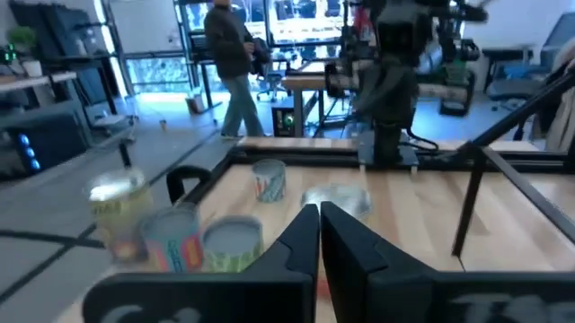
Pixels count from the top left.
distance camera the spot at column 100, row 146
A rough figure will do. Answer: Close to 3.2 meters.
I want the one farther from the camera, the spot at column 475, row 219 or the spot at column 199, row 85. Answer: The spot at column 199, row 85 sits farther back.
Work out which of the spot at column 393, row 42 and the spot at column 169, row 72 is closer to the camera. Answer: The spot at column 393, row 42, by the look of it.
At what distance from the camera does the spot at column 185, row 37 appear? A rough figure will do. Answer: Close to 3.7 meters.
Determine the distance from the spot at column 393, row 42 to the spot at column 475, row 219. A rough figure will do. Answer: It comes to 0.3 meters.
